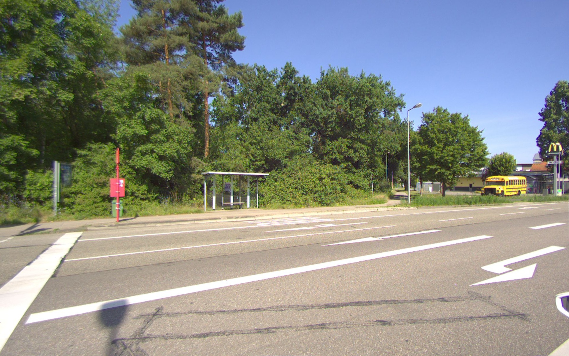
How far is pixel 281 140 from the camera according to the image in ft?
86.1

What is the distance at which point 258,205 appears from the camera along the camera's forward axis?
830 inches

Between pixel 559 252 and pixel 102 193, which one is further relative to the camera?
pixel 102 193

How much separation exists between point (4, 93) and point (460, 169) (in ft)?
115

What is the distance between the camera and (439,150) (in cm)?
3276

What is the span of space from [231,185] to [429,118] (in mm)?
23445

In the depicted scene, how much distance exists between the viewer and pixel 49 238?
8.26m

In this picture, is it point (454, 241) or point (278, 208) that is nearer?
point (454, 241)

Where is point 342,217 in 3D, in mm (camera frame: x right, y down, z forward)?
(2529, 1635, 13149)

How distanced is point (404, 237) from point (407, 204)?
47.7 ft

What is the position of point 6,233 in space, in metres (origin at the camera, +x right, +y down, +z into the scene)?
(-9.33, 1.71, 9.70)

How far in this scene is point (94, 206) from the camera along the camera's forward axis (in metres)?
15.0

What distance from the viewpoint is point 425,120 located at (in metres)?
31.6

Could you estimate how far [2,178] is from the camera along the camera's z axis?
14394mm

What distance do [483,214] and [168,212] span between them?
1602 cm

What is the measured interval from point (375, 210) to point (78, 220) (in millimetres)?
14733

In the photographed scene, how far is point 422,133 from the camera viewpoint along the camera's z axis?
3246 centimetres

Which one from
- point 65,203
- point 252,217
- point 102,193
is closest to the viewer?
point 252,217

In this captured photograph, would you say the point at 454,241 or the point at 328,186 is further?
the point at 328,186

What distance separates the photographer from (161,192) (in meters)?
21.0

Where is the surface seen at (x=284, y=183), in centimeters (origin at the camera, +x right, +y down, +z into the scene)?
(-18, 27, 2219)

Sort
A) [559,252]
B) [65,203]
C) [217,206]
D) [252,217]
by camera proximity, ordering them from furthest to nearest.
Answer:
[217,206] > [65,203] > [252,217] > [559,252]

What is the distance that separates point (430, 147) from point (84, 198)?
95.1ft
